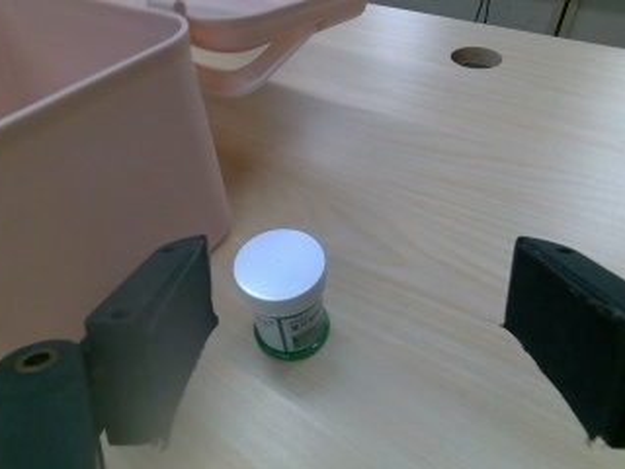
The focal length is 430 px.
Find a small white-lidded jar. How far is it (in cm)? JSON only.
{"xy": [280, 258], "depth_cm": 18.6}
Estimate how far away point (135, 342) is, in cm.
6.5
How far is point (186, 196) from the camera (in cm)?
22.3
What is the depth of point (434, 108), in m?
0.355
